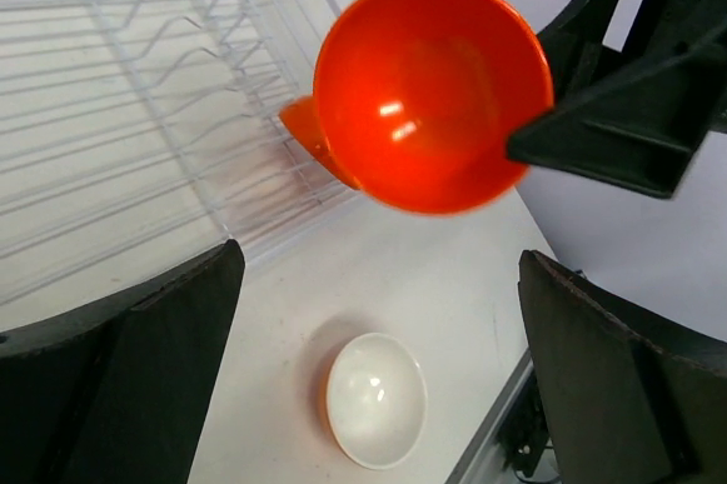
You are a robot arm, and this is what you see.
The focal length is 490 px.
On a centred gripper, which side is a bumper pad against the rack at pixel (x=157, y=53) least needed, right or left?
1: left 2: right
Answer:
2: right
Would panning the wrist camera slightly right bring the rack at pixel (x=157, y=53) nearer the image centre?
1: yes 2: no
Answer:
2: no
